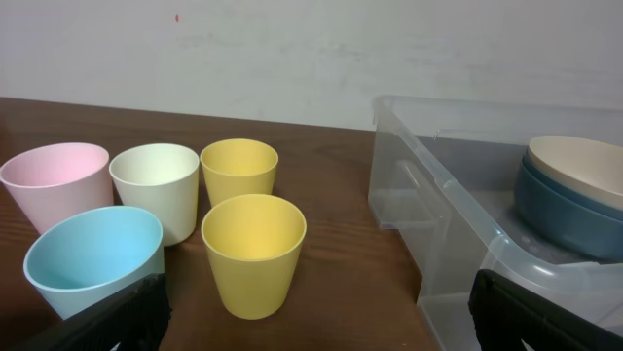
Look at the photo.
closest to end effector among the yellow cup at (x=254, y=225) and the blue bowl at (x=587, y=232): The yellow cup
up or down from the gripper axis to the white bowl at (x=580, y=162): Down
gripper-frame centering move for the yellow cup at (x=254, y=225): 2.0 inches left; 3.4 inches down
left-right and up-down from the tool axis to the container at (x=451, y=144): 7.0 inches right; 2.8 inches down
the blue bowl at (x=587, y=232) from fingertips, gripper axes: 11.5 inches right; 5.1 inches down; 8.0 inches forward
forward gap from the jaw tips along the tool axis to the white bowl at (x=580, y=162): 10.5 inches
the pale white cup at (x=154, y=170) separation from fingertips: 11.2 inches
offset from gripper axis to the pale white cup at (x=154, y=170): 6.5 inches left; 2.6 inches down
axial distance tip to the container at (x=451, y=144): 12.4 inches
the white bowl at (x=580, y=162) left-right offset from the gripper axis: 12.3 inches right
